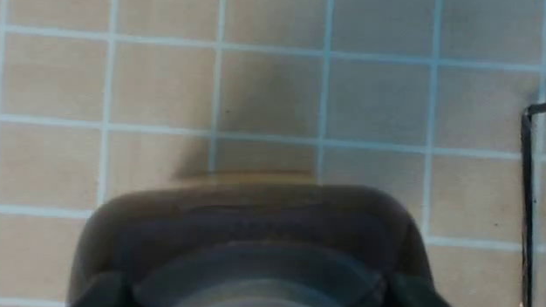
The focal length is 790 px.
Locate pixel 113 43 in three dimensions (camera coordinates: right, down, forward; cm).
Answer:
(-7.1, -4.9, 34.9)

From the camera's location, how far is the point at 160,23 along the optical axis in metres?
0.35

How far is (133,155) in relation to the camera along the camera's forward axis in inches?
13.71

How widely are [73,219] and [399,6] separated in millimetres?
174

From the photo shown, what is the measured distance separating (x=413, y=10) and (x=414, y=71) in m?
0.03

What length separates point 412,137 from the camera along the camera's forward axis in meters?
0.35

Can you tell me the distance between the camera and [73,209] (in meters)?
0.35

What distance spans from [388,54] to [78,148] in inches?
5.72

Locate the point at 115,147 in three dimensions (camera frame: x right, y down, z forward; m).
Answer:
(-0.070, -0.003, 0.348)

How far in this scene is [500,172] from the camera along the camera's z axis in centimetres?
35.6

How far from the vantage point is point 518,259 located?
35.5 cm

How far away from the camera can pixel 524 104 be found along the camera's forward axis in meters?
0.36

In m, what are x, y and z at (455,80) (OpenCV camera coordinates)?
(0.082, -0.033, 0.357)

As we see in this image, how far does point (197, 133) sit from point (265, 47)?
4.9 centimetres

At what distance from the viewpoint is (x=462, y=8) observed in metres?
0.36

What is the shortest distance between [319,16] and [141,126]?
3.71 inches

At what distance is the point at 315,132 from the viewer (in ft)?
1.16
